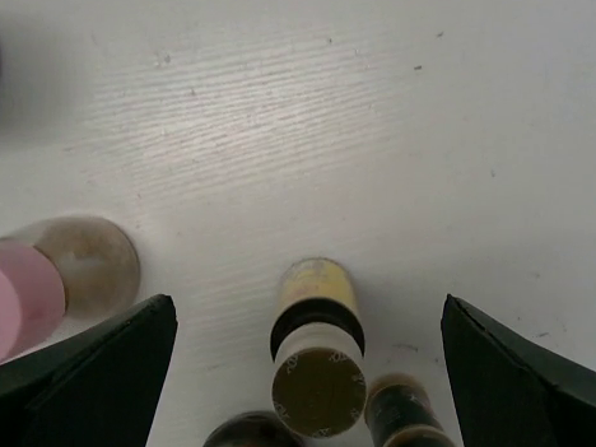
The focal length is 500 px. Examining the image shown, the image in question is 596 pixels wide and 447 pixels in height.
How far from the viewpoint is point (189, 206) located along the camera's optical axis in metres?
0.290

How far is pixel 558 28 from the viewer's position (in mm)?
280

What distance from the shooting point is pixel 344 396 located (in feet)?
0.463

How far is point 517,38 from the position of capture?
0.281 metres

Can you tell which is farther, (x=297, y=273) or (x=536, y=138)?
(x=536, y=138)

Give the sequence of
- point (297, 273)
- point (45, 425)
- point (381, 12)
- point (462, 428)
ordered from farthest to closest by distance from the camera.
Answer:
point (381, 12) > point (297, 273) > point (462, 428) > point (45, 425)

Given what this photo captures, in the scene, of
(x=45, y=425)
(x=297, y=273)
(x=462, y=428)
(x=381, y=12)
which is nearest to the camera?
(x=45, y=425)

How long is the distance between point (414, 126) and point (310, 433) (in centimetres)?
19.5

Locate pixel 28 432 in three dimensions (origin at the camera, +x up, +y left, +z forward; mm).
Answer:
(-33, 42, 78)

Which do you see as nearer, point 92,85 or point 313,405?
point 313,405

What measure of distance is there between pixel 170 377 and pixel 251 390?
4.9cm

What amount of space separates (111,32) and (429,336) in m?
0.250

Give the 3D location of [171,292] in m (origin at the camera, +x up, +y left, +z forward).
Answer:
(-0.040, 0.073, 0.293)

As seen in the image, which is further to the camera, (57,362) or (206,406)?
(206,406)

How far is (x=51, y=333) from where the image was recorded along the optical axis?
0.705 ft

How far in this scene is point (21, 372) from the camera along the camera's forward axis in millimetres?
89

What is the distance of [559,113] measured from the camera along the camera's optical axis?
28.2cm

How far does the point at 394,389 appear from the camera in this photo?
278 millimetres

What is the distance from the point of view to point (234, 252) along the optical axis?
11.46 inches

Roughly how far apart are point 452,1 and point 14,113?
253 mm

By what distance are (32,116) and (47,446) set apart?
25.2cm

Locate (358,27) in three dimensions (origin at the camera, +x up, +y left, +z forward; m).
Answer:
(0.109, -0.034, 0.283)

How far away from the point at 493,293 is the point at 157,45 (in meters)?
0.239
